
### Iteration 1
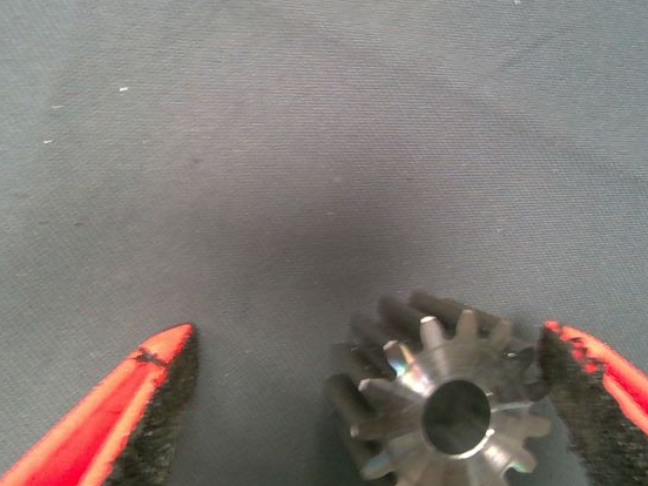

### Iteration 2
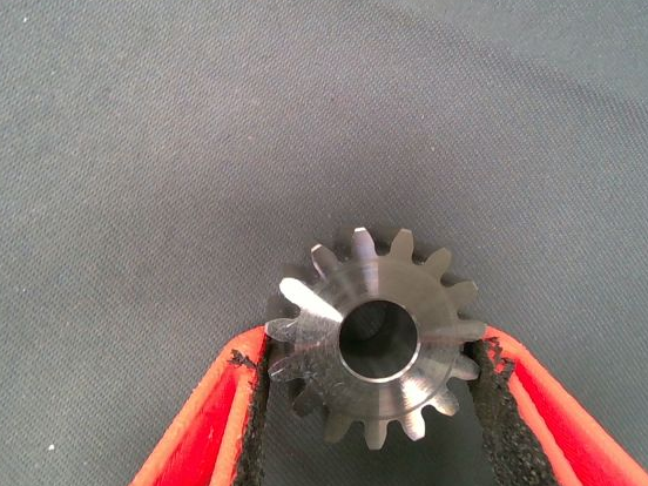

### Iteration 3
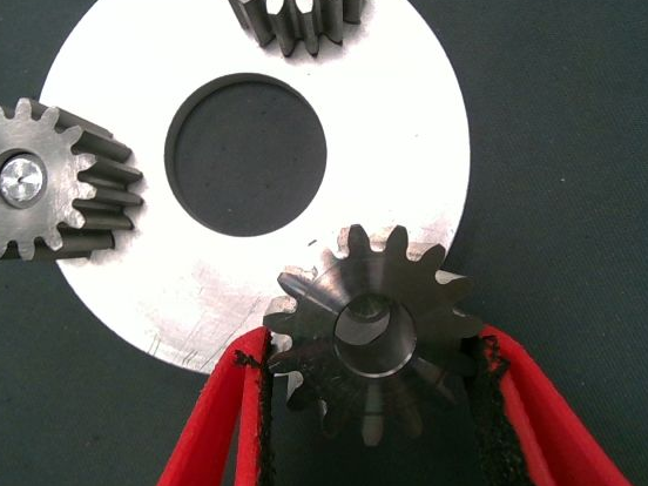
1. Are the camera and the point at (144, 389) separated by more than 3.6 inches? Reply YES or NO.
YES
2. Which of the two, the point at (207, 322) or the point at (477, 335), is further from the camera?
the point at (207, 322)
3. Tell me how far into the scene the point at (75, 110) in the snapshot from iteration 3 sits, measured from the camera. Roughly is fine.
6 inches
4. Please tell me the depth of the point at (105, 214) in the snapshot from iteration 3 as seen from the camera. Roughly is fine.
5 inches
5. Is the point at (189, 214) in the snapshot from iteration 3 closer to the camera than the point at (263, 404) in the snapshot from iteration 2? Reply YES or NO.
NO
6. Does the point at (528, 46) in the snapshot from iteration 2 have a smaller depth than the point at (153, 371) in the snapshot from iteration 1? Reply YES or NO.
NO
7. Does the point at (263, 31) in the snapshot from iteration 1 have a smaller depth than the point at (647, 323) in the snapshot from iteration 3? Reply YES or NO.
YES
